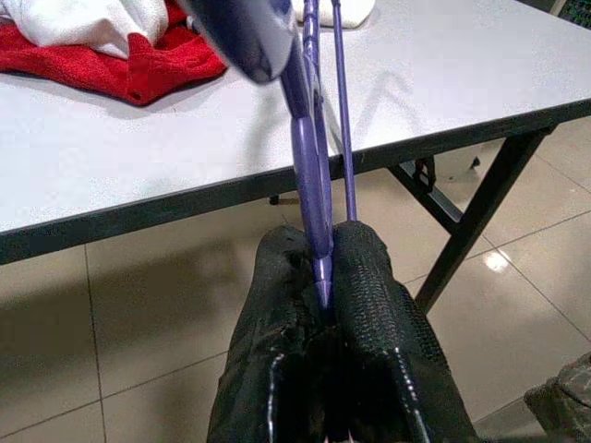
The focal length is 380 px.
Query: How big is the depth gap between the spot at [81, 160] and the spot at [353, 222]?
Options: 83 mm | 146 mm | 258 mm | 47 mm
Result: 83 mm
